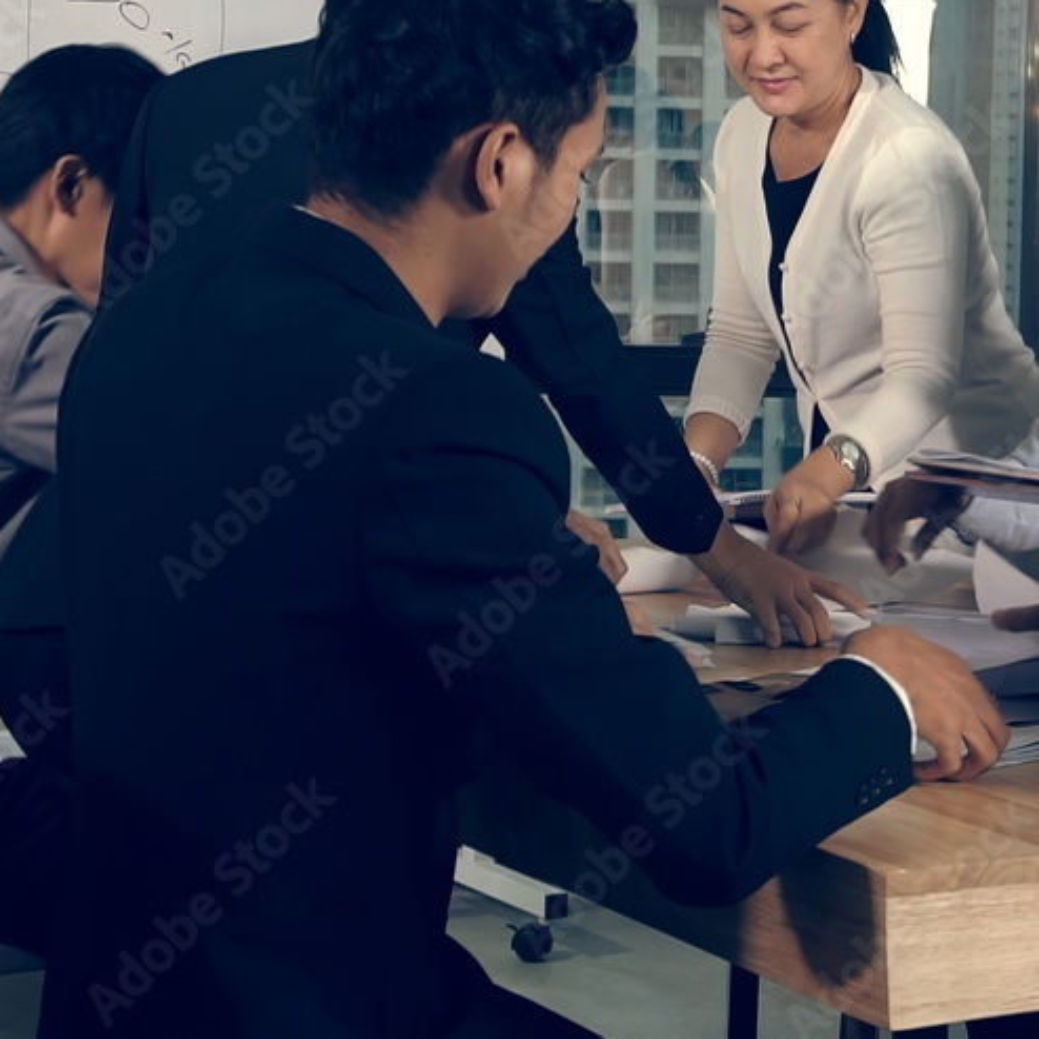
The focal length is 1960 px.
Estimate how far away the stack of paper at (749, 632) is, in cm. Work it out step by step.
Edge pixels: (668, 625), (868, 625)
True span ≈ 19.9 cm
Span in the image = 868 − 668 = 200 px
Distance = focal length × true span / span in the image = 1960 × 19.9 / 200 = 195.0 cm
